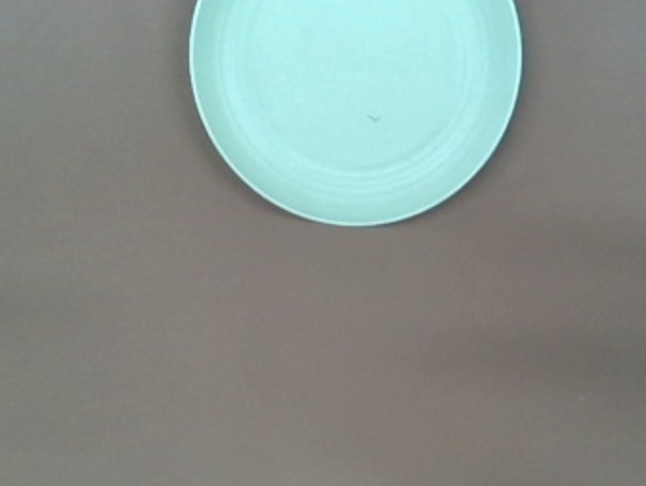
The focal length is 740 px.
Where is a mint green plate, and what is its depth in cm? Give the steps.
Pixel: (358, 44)
Opposite edges: (190, 54), (520, 54)
Span in the image = 520 - 190 = 330 px
True span ≈ 22.7 cm
Distance = focal length × true span / span in the image = 740 × 22.7 / 330 = 50.9 cm
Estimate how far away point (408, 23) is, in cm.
51.3
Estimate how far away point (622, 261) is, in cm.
56.6
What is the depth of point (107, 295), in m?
0.576
